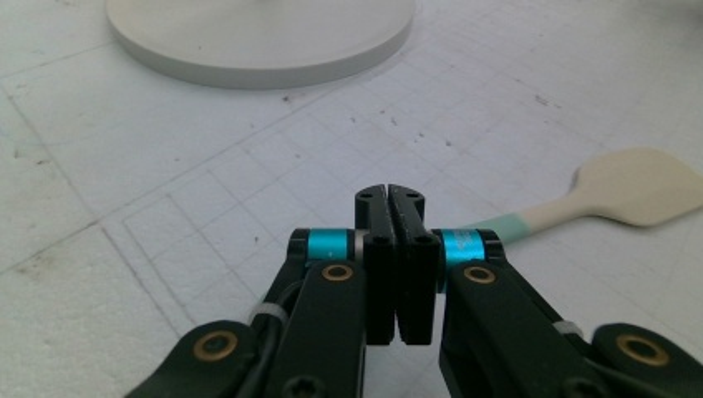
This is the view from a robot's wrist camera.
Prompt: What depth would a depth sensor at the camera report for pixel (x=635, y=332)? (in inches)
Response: 2.2 inches.

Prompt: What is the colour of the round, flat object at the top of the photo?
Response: Off-white or light grey.

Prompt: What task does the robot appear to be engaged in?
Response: Possibly preparing to pick up a utensil.

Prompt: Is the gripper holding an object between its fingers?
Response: No, it is not.

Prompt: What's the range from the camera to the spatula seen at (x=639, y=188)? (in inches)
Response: 6.7 inches.

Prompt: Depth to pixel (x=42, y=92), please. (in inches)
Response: 7.4 inches.

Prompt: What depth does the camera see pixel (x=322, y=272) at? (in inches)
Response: 2.8 inches.

